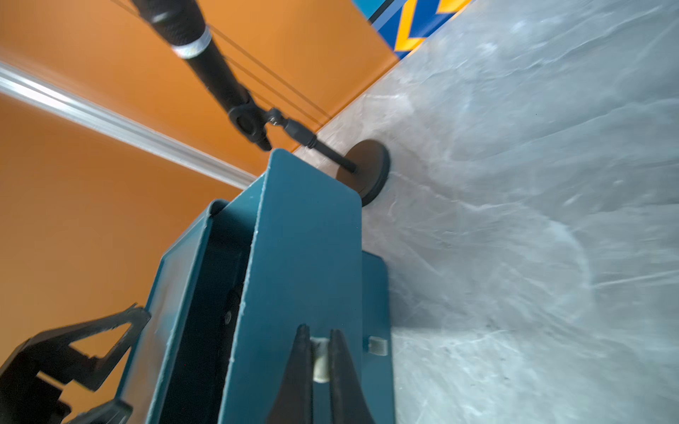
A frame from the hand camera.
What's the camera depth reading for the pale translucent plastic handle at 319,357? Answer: The camera is 0.079 metres from the pale translucent plastic handle at 319,357.
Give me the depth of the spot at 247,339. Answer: It's roughly 0.098 metres from the lens.
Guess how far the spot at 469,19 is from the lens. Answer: Approximately 0.345 metres.
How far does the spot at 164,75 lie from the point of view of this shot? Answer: 0.530 metres, roughly.
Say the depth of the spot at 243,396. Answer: About 0.091 metres.
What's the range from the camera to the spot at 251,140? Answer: Looks like 0.326 metres.
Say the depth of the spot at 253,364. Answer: Somewhere near 0.096 metres.
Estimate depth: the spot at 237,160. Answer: The spot at 237,160 sits about 0.787 metres away.
